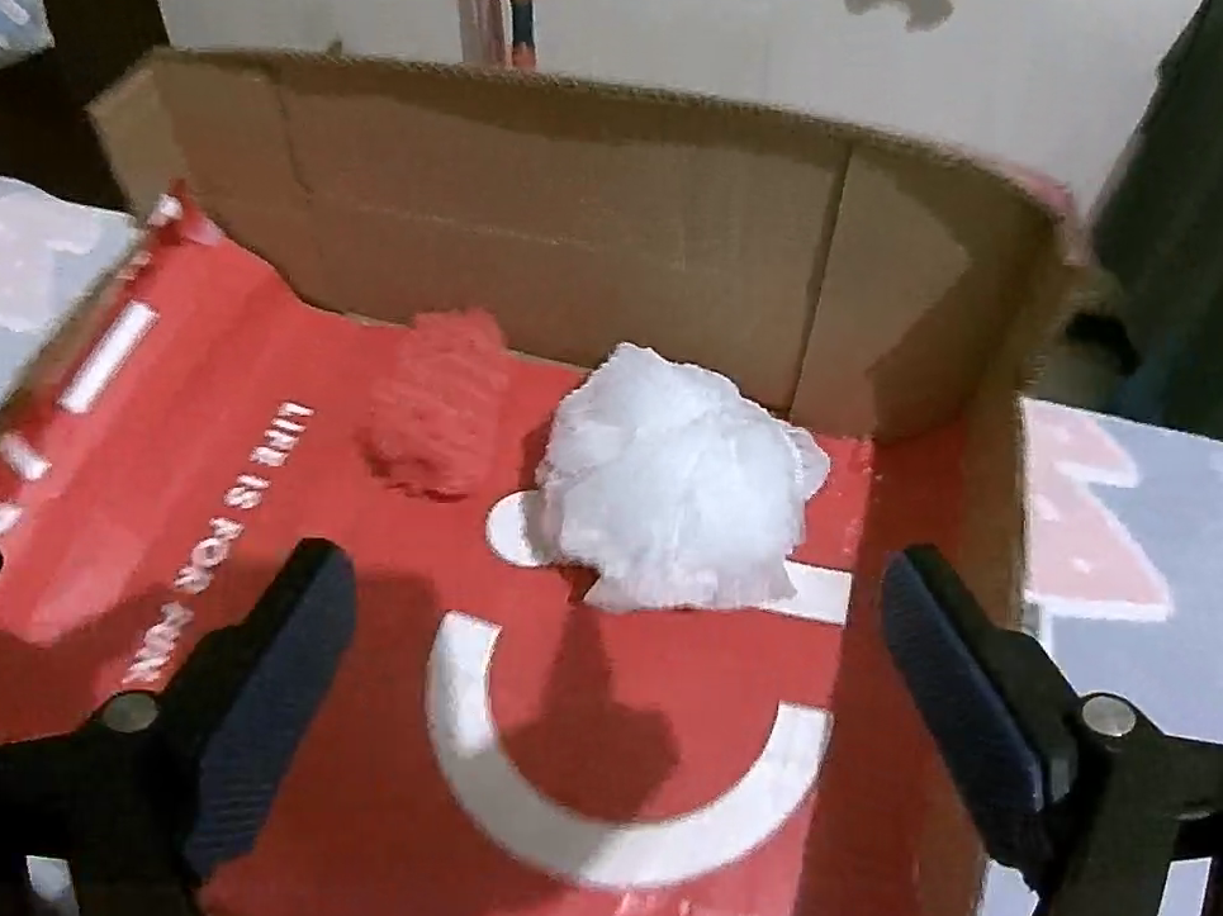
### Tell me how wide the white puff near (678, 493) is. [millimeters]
~88 mm

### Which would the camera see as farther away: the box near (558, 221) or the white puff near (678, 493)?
The box

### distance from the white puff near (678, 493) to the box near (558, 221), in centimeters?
~10.9 cm

